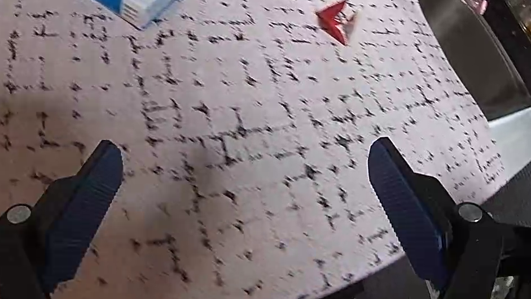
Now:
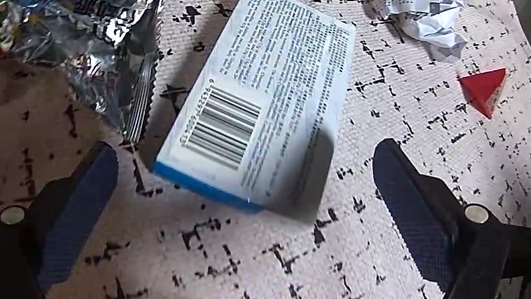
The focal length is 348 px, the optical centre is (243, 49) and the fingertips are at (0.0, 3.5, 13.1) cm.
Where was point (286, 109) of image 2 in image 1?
out of view
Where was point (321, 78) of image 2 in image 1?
out of view
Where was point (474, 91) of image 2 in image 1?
[327, 20]
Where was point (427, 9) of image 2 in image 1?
out of view
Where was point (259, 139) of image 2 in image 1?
out of view
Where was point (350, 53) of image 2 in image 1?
out of view
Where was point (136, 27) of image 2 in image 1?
out of view
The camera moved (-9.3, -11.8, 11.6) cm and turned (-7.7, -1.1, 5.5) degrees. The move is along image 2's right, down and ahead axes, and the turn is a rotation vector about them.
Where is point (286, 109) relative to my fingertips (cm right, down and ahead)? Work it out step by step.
Match in image 1: out of view, so can't triangulate
Estimated depth ≈ 13.9 cm
Right of the camera = (x − centre x) × depth ÷ focal length = (286 − 243) × 13.9 ÷ 348 = 1.7 cm
Down from the camera = (y − centre y) × depth ÷ focal length = (109 − 49) × 13.9 ÷ 348 = 2.4 cm
Offset = (right, down, depth) − fingertips = (1.7, 2.4, 13.9) − (0.0, 3.5, 13.1) = (1.7, -1.1, 0.8) cm
Between the fingers? maybe
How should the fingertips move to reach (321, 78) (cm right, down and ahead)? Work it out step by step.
Match in image 1: out of view, so can't triangulate
Estimated depth ≈ 15.4 cm
Right of the camera = (x − centre x) × depth ÷ focal length = (321 − 243) × 15.4 ÷ 348 = 3.5 cm
Down from the camera = (y − centre y) × depth ÷ focal length = (78 − 49) × 15.4 ÷ 348 = 1.3 cm
Offset = (right, down, depth) − fingertips = (3.5, 1.3, 15.4) − (0.0, 3.5, 13.1) = (3.5, -2.2, 2.3) cm
Between the fingers? no
